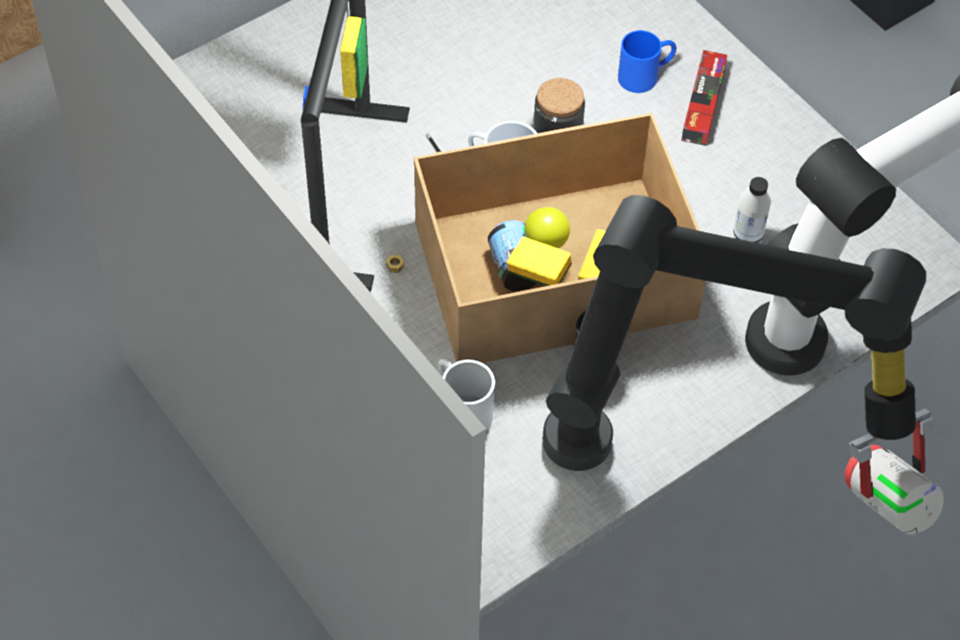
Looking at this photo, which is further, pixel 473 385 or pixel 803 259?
pixel 473 385

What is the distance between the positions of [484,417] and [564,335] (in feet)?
0.68

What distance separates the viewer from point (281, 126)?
10.510 ft

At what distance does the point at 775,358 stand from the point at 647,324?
0.21 m

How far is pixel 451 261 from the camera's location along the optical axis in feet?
9.98

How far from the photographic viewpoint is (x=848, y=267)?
7.805ft

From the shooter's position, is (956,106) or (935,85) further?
(935,85)

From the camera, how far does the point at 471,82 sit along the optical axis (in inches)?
128.64

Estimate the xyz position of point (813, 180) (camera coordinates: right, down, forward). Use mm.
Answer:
(478, -200, 2650)

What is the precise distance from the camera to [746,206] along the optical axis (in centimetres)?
298.7

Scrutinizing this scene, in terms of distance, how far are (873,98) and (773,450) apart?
100.6 cm

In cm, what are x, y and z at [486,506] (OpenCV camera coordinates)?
(1.0, 28.1, 278.7)

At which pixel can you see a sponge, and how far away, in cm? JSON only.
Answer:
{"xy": [353, 57], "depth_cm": 289.8}

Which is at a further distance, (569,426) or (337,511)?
(337,511)

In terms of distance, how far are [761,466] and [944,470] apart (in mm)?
372

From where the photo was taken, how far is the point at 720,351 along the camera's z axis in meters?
2.95

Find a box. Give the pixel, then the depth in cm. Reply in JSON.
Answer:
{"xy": [704, 98], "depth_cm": 320.6}

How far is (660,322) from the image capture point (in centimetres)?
296.8

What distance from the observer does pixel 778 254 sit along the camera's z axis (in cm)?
237.5
